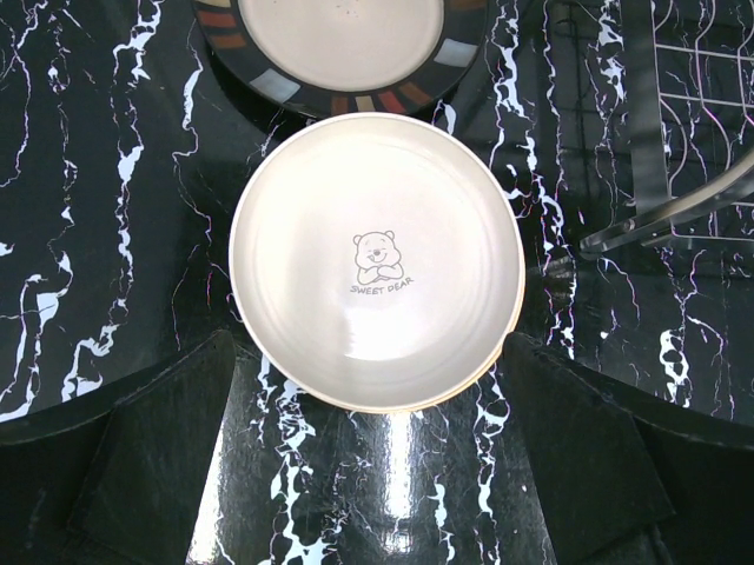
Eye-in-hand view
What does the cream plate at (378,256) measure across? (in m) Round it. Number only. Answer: 0.19
